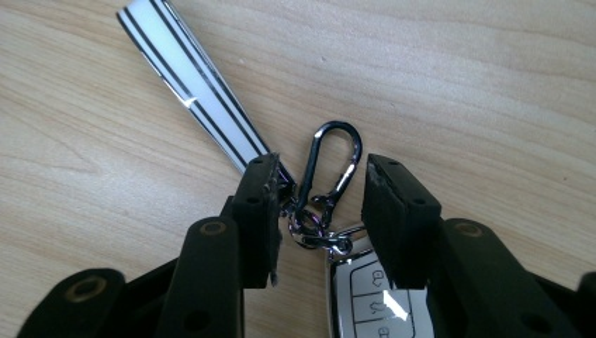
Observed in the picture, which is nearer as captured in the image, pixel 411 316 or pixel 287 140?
pixel 411 316

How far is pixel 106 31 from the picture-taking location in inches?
4.79

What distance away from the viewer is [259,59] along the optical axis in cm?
12.2

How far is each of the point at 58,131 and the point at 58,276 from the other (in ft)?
0.201

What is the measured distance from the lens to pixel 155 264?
0.128 meters

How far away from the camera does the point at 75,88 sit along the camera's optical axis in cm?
12.3

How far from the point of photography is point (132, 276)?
12.9 cm

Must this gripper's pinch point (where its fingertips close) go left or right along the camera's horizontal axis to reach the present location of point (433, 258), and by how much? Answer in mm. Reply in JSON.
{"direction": "right", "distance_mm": 23}

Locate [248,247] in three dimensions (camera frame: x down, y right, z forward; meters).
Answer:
(0.019, -0.012, 0.075)

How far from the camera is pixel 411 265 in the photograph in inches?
2.97

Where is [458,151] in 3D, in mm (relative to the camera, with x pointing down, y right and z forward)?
(-7, 66, 125)

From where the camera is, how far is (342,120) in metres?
0.124

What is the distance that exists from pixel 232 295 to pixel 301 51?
9.9 cm

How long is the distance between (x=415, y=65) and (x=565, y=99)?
6.4cm

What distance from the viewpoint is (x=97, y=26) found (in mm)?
122

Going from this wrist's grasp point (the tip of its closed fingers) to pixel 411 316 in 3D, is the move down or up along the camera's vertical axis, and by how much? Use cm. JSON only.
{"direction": "down", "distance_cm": 4.3}

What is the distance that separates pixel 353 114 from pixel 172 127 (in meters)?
0.074

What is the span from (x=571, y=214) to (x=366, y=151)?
91 millimetres

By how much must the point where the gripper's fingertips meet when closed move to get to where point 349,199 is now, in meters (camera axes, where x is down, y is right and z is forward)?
(0.006, 0.013, 0.015)

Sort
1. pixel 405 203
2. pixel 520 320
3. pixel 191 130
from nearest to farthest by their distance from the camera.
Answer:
1. pixel 520 320
2. pixel 405 203
3. pixel 191 130

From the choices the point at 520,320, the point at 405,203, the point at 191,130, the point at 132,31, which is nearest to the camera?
the point at 520,320

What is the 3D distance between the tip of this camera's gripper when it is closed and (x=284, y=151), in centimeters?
2.3

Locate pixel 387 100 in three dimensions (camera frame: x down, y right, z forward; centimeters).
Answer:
(-2.8, 3.6, 12.4)

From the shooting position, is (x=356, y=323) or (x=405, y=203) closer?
(x=405, y=203)

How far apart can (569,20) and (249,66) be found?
130 mm

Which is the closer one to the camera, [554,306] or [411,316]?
[554,306]

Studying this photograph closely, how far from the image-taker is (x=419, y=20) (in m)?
0.121
